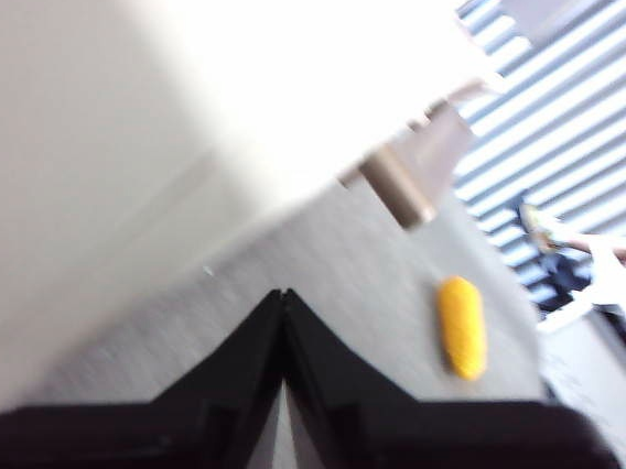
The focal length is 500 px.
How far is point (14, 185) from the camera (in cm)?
12.3
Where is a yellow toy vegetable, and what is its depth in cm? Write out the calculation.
Position in the image: (457, 295)
Endpoints: (442, 330), (483, 325)
Size in pixels = √((483 − 442)² + (330 − 325)²) = 41 px
Real size ≈ 4.3 cm
Depth = focal length × real size / size in pixels = 500 × 4.3 / 41 = 52.4 cm
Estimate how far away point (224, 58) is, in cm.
11.4
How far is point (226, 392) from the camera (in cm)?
8.2
